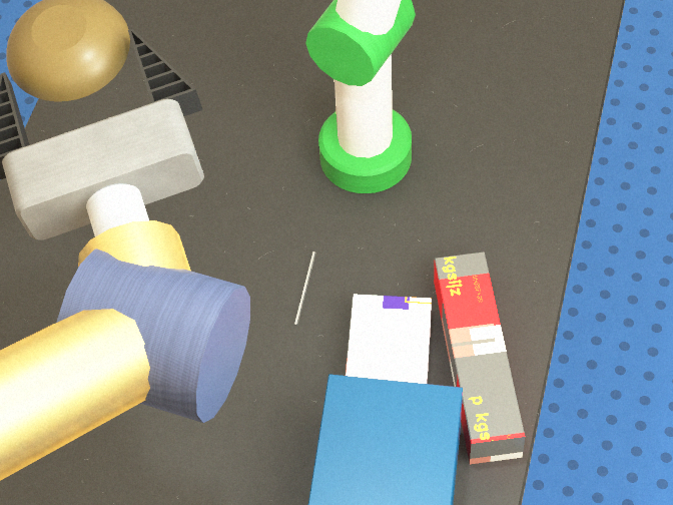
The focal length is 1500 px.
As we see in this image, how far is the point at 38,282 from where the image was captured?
1367mm

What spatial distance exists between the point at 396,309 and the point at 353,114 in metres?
0.179

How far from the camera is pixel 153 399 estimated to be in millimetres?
1016

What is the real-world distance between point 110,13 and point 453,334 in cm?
38.9

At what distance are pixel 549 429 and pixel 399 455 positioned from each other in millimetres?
804

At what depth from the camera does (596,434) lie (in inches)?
76.04

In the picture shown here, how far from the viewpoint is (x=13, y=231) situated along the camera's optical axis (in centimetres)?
140.0

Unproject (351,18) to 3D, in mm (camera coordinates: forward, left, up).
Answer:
(1233, -12, 192)

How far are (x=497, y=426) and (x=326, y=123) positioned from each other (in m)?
0.351

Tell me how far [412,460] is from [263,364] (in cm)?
19.9

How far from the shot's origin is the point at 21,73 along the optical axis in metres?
1.159

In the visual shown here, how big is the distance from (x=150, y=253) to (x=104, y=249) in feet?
0.107

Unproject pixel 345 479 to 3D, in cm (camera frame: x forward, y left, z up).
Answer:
(116.0, -0.7, -17.5)

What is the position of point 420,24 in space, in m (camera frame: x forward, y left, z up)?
(1.524, -0.085, 0.231)

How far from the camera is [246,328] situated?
107.3 cm

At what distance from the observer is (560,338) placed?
6.603 ft

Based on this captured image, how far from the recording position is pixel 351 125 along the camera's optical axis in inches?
53.31

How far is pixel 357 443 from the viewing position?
117.6 cm
